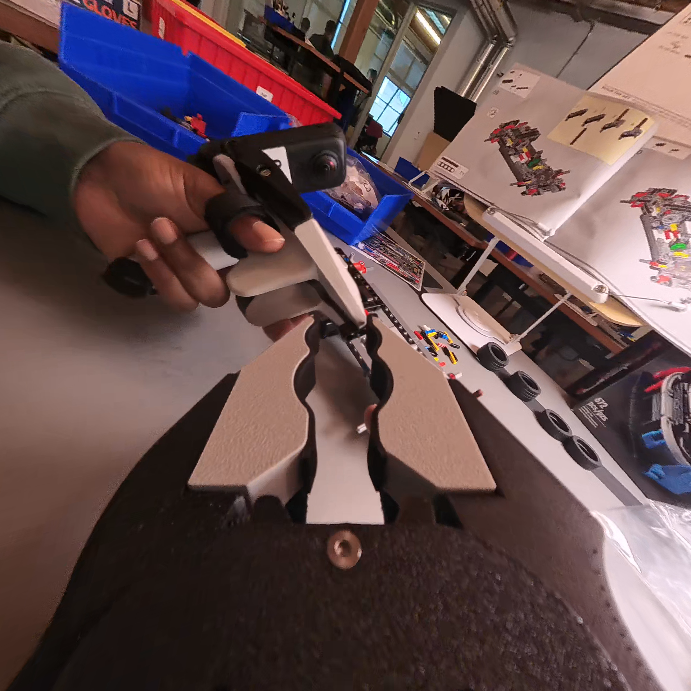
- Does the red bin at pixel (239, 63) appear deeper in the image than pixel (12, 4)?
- yes
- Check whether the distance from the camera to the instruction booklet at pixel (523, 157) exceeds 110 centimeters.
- no
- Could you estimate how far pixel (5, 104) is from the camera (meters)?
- 0.163 meters
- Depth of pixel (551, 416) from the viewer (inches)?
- 15.9 inches
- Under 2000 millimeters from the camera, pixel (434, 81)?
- no
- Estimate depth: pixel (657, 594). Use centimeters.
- 24.6 centimeters
